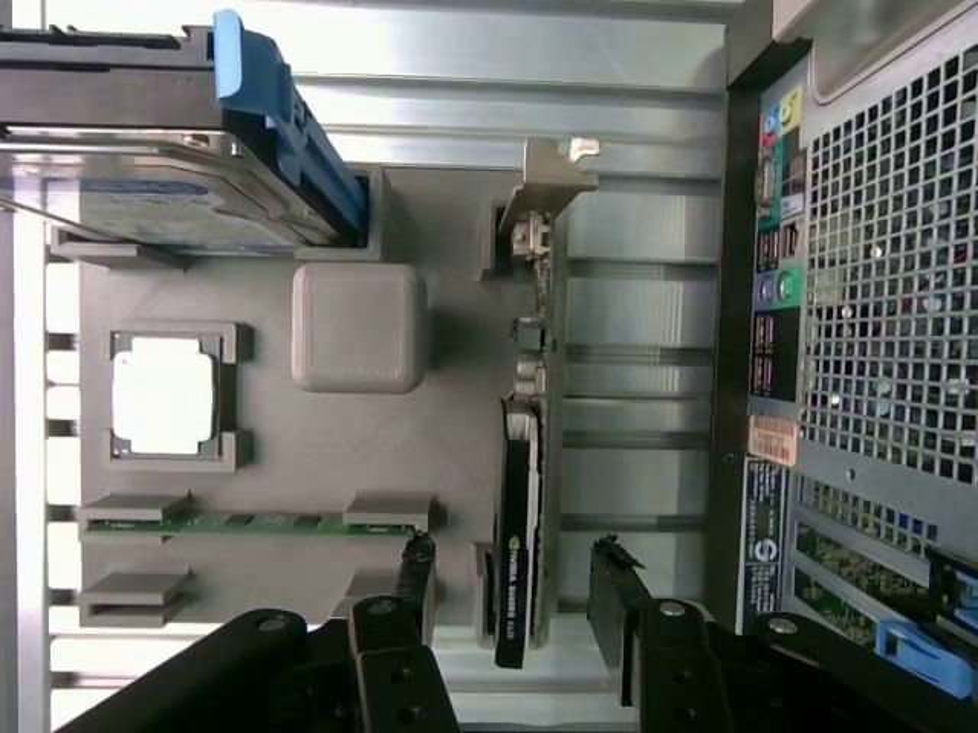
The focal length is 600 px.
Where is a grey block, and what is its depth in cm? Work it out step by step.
Pixel: (372, 507)
Endpoints: (351, 505), (433, 513)
Apparent size = √((433 − 351)² + (513 − 505)²) = 82 px
Real size ≈ 3.7 cm
Distance from the camera = focal length × real size ÷ apparent size = 600 × 3.7 ÷ 82 = 27.1 cm
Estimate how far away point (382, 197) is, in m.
0.23
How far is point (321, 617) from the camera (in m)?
0.27
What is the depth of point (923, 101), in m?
0.17
